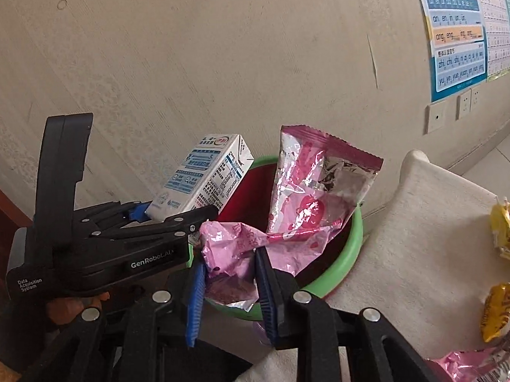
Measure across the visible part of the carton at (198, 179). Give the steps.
Actual size ≈ 6.0 cm
Edge pixels: (180, 165), (227, 201)
Size in pixels = √((227 - 180)² + (201 - 165)²) = 59 px
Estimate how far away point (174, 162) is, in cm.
43.4
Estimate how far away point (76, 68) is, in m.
0.280
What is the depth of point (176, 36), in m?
0.284
